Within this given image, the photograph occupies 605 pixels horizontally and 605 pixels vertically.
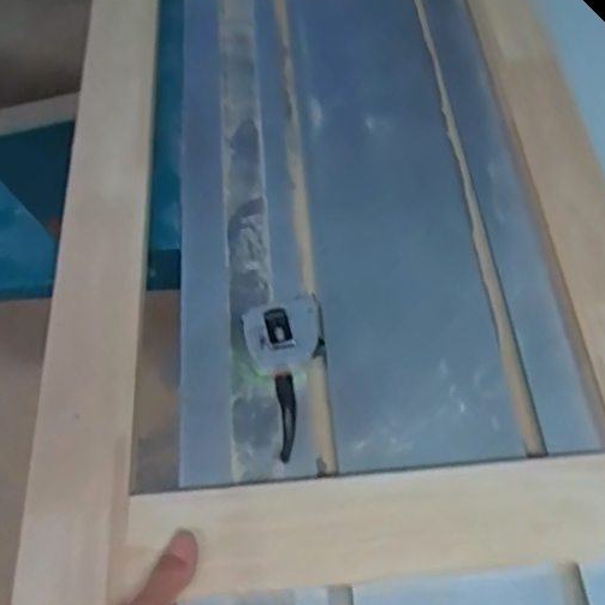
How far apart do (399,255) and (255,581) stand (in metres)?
0.30

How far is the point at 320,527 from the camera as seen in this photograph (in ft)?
1.61

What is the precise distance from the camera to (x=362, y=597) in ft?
1.57

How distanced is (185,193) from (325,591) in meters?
0.37

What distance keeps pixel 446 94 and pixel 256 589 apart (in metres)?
0.51

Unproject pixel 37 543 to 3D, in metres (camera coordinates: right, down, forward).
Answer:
(-0.175, 0.159, 0.478)

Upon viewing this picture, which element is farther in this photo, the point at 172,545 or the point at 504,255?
the point at 504,255

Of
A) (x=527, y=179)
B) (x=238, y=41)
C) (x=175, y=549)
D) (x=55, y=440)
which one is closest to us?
(x=175, y=549)

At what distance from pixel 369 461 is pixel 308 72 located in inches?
16.89

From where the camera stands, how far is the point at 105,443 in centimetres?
51.5

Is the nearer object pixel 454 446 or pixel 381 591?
pixel 381 591

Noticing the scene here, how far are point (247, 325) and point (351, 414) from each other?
0.11m

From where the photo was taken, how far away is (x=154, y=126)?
2.271 feet

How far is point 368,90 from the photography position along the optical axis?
0.73 metres

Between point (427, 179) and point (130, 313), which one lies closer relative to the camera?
point (130, 313)

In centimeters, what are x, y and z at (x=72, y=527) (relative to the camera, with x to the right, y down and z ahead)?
(-15.5, 15.2, 48.6)

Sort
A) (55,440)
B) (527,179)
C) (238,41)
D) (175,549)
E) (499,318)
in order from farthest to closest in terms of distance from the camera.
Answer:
(238,41)
(527,179)
(499,318)
(55,440)
(175,549)

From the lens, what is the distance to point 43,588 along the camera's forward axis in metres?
0.46

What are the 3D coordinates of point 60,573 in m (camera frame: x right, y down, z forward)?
(-0.156, 0.175, 0.467)

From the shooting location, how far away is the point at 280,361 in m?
0.54

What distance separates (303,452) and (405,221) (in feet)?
0.78

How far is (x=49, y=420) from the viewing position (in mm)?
522

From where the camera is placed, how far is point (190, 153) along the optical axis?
681mm
